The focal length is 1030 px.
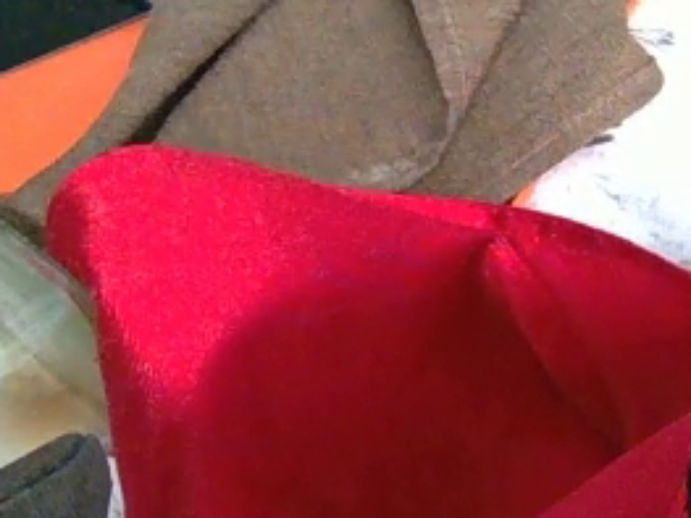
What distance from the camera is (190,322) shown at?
20.0 centimetres

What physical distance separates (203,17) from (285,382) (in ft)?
0.398

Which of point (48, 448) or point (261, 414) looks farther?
point (261, 414)

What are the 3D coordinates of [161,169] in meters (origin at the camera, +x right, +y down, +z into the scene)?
(-0.039, -0.019, 0.222)

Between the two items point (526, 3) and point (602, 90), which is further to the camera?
point (526, 3)

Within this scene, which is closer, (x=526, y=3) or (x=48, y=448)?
(x=48, y=448)

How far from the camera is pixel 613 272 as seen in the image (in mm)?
224

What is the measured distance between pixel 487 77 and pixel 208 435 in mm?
148

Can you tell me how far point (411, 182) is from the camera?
0.939 feet

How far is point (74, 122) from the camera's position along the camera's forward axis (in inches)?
12.48

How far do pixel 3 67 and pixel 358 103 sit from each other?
0.383 ft

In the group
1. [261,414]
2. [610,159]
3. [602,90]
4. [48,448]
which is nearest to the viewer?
[48,448]

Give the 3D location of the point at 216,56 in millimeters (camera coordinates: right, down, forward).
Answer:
(-34, -54, 285)

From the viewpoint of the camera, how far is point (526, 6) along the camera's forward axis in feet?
1.004

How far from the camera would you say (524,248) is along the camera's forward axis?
0.227 metres

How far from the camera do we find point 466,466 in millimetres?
224

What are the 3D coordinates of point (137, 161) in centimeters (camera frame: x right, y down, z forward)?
(-4.4, -2.0, 22.3)

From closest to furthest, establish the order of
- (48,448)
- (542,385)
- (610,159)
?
(48,448)
(542,385)
(610,159)

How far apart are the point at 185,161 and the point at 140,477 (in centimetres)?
7.3

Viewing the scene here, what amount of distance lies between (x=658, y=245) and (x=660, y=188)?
0.075ft

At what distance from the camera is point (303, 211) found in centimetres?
22.1

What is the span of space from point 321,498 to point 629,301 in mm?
80

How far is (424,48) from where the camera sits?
0.980ft
